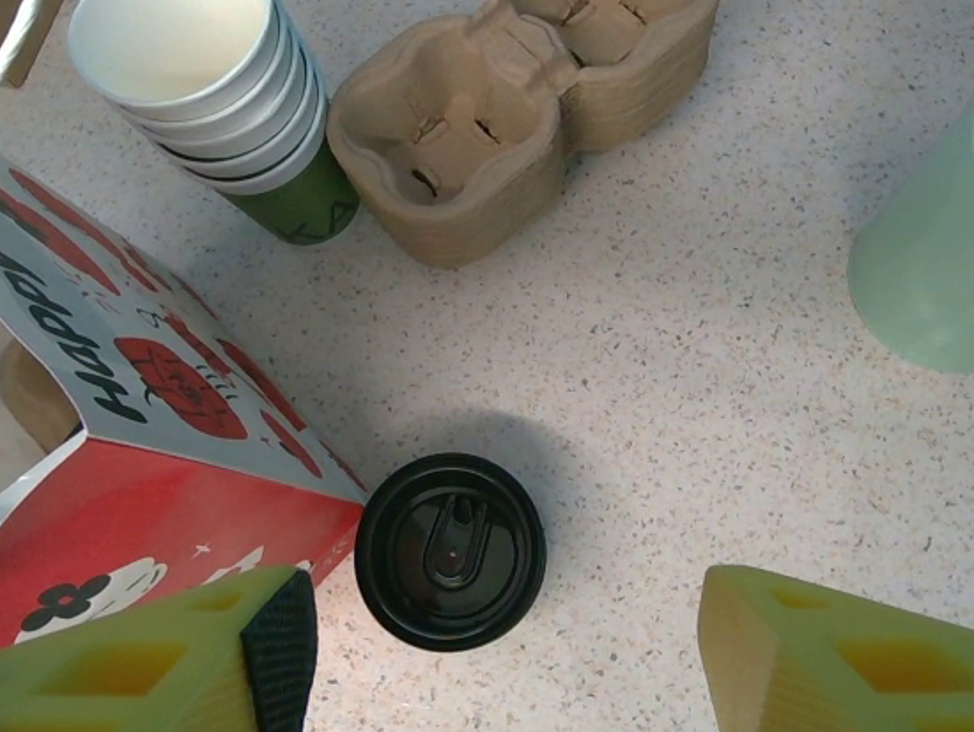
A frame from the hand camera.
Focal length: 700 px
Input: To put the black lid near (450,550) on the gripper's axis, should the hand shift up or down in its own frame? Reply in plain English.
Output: You'd move down.
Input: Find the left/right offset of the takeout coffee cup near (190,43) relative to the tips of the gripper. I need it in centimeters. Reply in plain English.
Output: Close to 13.9 cm left.
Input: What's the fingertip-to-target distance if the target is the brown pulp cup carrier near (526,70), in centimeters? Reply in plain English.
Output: Estimated at 29.9 cm.
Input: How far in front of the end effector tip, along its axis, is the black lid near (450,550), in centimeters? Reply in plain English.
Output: The black lid near (450,550): 19.1 cm.
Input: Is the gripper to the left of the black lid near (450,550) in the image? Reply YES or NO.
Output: NO.
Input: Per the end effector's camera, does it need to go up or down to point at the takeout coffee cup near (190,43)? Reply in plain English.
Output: Go up.
